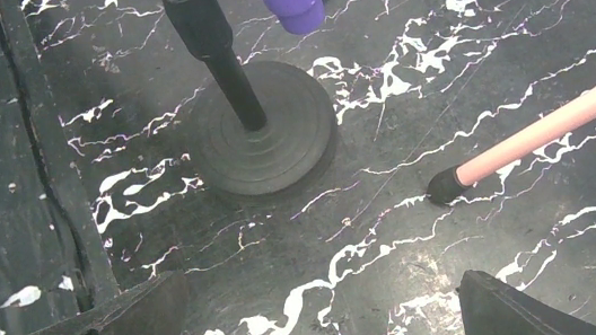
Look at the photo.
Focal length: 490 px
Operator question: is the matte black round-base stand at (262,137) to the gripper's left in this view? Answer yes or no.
Yes

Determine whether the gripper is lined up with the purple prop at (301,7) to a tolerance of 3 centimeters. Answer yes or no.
Yes

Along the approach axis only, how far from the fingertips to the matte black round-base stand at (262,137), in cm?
19.3 centimeters

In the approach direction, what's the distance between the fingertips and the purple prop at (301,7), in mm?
148 millimeters

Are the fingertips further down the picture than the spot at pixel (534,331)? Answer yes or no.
No

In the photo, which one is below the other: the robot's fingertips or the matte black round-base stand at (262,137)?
The robot's fingertips

